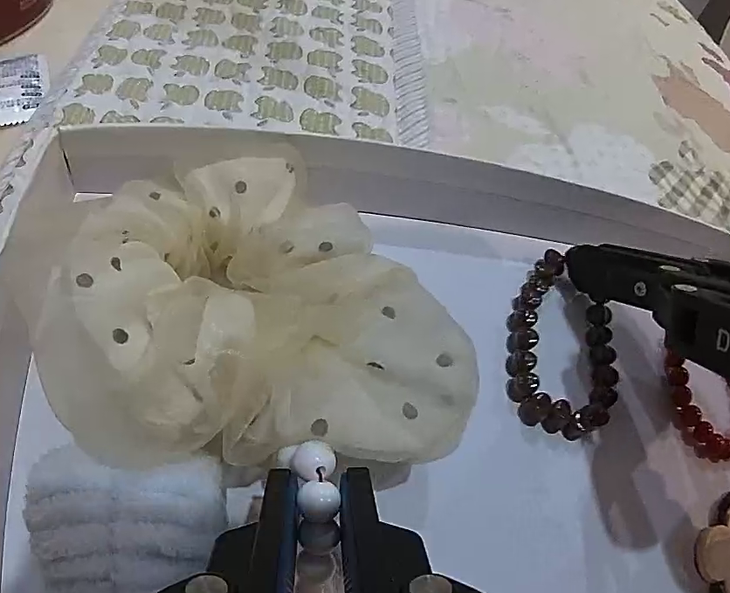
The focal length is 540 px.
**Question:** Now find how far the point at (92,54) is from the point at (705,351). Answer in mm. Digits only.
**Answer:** 290

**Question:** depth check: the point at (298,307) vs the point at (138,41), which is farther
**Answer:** point at (138,41)

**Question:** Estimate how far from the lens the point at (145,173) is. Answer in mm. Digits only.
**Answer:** 180

